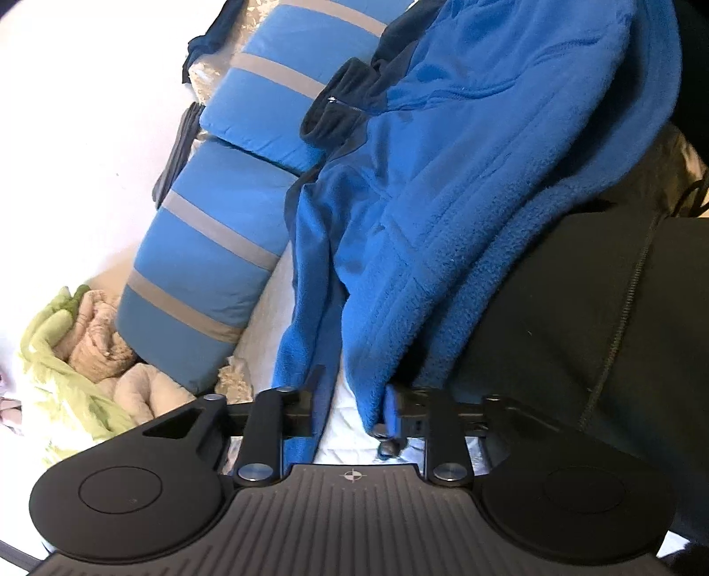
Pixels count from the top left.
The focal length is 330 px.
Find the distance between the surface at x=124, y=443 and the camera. 6.0 cm
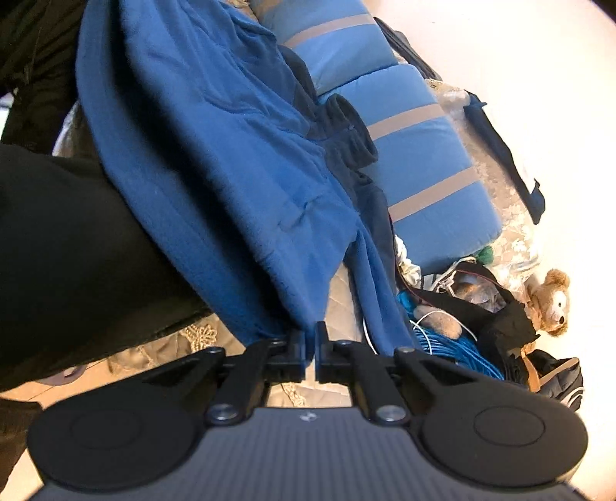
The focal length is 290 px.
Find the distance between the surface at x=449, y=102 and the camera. 73.0 cm
